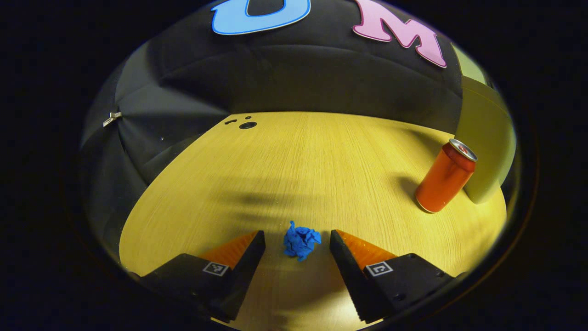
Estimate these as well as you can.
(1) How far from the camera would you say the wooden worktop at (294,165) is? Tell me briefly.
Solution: From the lens, the wooden worktop at (294,165) is about 0.241 metres away.
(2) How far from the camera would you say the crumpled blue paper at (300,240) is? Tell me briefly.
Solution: From the lens, the crumpled blue paper at (300,240) is about 0.125 metres away.
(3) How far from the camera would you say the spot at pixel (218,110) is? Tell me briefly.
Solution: From the lens, the spot at pixel (218,110) is about 0.442 metres away.
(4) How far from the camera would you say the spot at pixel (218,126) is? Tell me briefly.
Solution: From the lens, the spot at pixel (218,126) is about 0.427 metres away.
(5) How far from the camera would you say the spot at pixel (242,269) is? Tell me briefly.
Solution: From the lens, the spot at pixel (242,269) is about 0.072 metres away.
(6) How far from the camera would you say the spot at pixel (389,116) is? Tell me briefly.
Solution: From the lens, the spot at pixel (389,116) is about 0.405 metres away.
